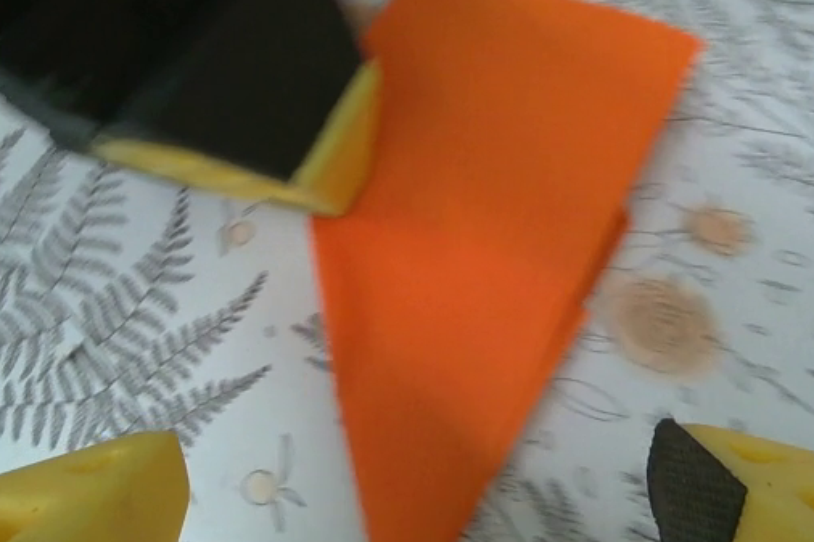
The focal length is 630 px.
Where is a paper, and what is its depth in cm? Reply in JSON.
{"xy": [526, 97], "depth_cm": 20.0}
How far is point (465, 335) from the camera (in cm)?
16.8
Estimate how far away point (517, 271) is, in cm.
17.4
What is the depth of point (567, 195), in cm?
18.5
